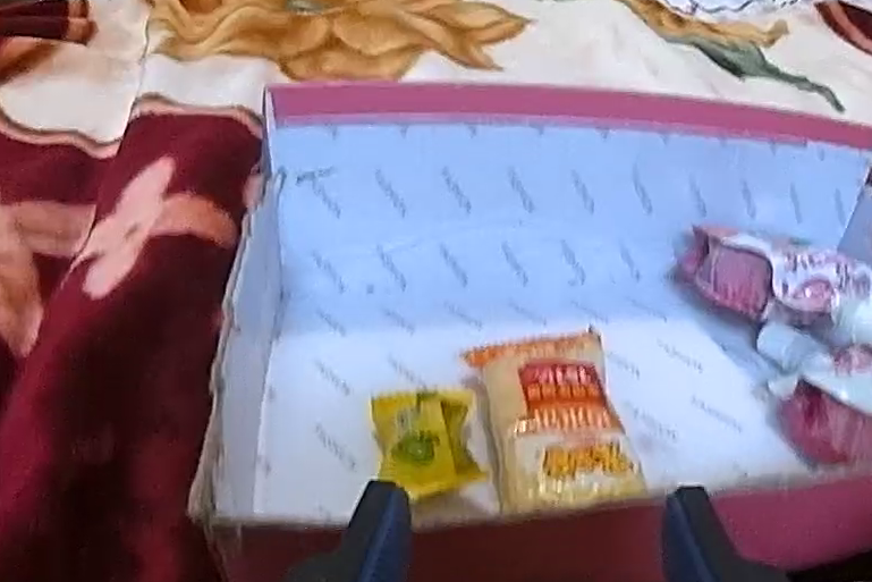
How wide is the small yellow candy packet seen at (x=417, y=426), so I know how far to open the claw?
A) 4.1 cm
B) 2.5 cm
B
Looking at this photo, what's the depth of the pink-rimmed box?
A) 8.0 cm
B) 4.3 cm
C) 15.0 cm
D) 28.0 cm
D
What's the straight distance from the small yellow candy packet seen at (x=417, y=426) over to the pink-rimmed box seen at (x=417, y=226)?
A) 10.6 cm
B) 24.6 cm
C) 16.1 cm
A
